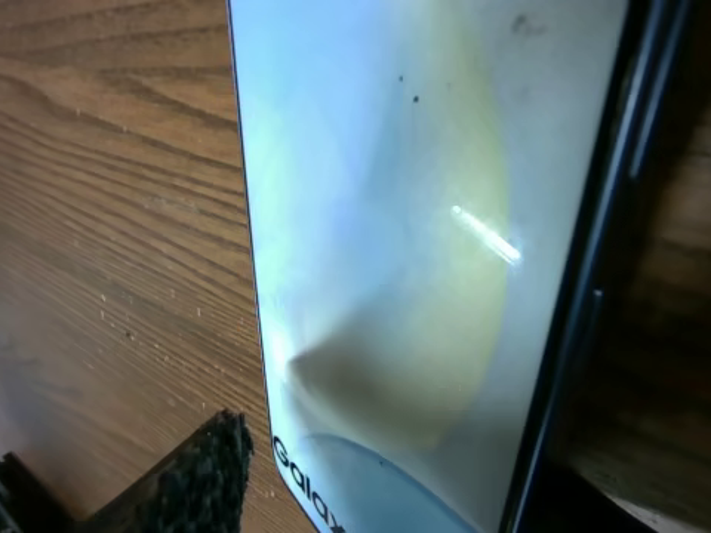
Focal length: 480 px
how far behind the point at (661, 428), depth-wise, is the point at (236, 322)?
~65 mm
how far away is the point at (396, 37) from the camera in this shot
~65 mm
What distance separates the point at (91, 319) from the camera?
~209 mm
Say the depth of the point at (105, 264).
~179 mm
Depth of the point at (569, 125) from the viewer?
~57 mm
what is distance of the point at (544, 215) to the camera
~62 mm
